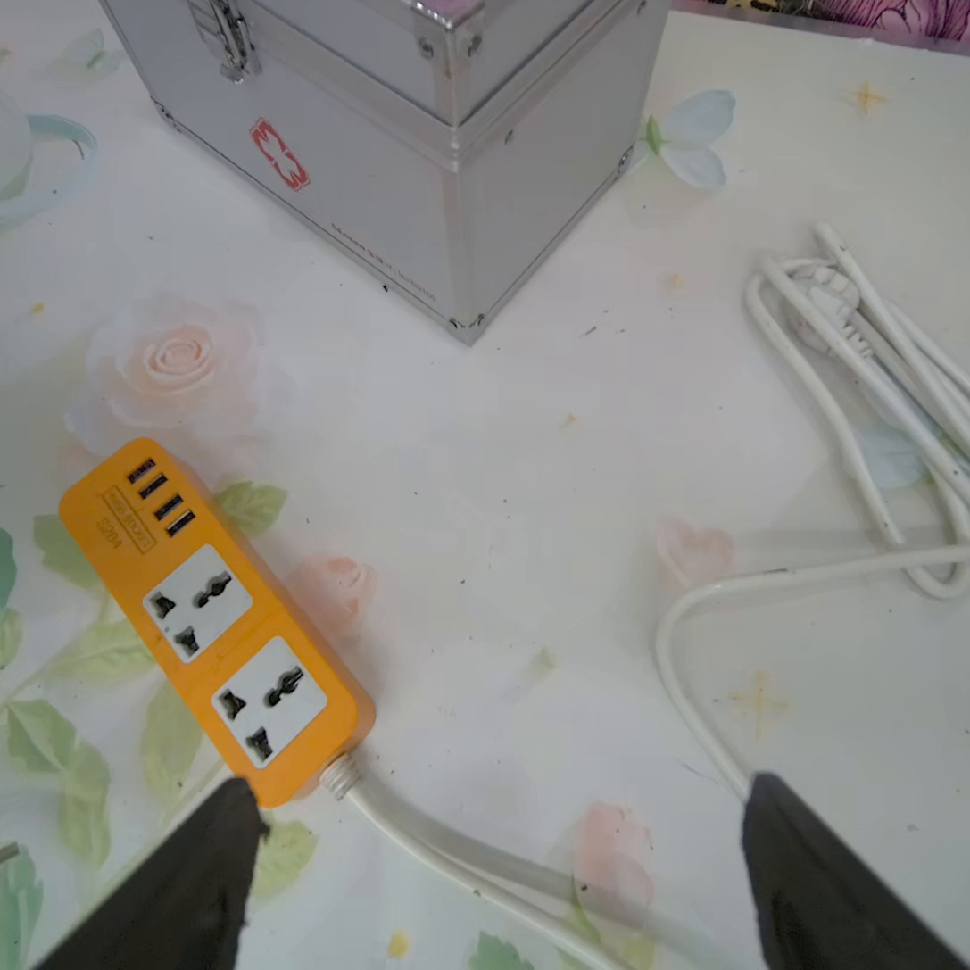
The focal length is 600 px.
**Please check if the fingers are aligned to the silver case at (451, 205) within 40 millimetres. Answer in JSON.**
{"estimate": false}

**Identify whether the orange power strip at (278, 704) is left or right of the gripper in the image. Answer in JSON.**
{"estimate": "left"}

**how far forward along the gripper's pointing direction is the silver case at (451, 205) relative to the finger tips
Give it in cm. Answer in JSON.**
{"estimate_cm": 19.8}

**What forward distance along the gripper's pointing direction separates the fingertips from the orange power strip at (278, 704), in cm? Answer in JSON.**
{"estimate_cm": 10.5}

